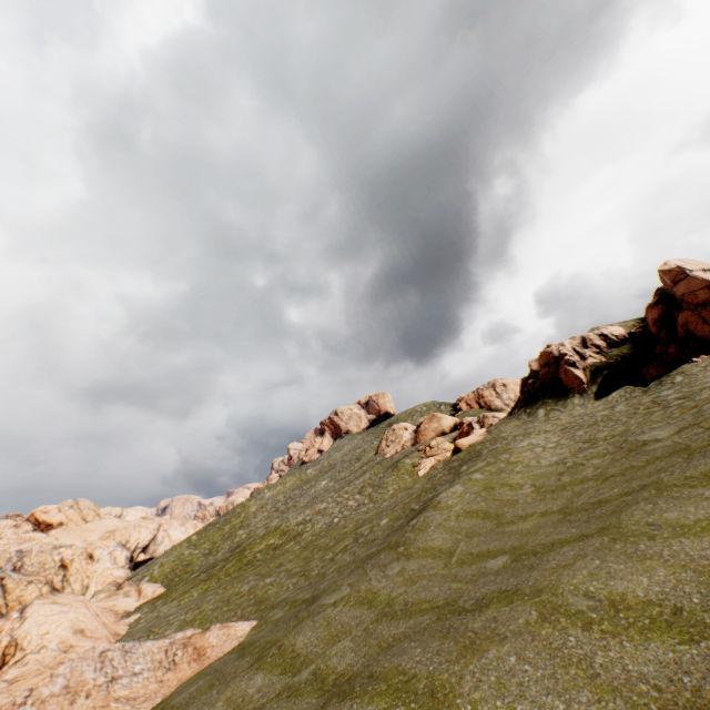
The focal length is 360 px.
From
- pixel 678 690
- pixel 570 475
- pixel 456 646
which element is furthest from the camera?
pixel 570 475

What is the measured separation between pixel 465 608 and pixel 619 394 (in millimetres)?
25436

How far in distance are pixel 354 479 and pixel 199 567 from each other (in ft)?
96.6

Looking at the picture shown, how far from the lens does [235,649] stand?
14.8m

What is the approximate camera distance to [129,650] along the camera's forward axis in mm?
14695

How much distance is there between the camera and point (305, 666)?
9633 millimetres

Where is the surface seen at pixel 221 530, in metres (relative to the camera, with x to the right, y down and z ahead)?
(-27.32, 35.94, 72.56)

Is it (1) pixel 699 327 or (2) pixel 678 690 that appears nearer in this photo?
(2) pixel 678 690

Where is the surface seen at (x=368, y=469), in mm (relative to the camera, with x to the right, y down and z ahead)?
(2637, 21832, 67500)

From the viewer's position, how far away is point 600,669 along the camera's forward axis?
4.86 metres

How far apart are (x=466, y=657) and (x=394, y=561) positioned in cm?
903

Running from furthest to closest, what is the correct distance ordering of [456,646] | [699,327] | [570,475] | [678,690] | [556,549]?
1. [699,327]
2. [570,475]
3. [556,549]
4. [456,646]
5. [678,690]

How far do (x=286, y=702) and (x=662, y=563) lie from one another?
27.5 feet

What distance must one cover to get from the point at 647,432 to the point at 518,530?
9.45m

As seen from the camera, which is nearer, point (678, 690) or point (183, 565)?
point (678, 690)

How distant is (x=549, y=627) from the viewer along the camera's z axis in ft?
19.4

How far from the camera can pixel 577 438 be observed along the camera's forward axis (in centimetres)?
2177

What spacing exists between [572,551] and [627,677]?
164 inches

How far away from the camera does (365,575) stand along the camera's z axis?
14344mm

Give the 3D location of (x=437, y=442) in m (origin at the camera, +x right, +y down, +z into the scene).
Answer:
(13.29, 14.01, 57.09)

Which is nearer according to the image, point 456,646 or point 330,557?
point 456,646

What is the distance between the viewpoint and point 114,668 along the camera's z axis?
13664mm

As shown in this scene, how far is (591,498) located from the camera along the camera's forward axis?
40.6ft
